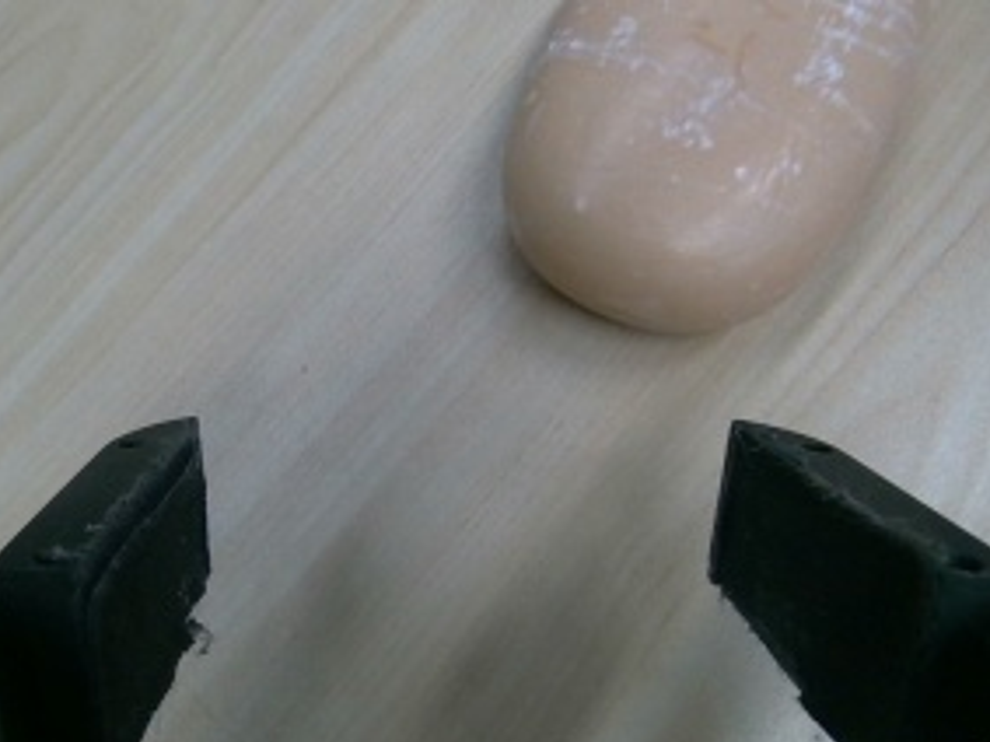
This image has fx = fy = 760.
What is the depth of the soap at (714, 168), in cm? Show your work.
Physical size ≈ 5.7 cm
Edges: (505, 168), (872, 168)
Size in the image = 872 - 505 = 367 px
Distance = focal length * physical size / size in the image = 760 * 5.7 / 367 = 11.8 cm
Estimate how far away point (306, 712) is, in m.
0.127
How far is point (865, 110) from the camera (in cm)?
11.6
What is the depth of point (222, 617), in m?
0.133
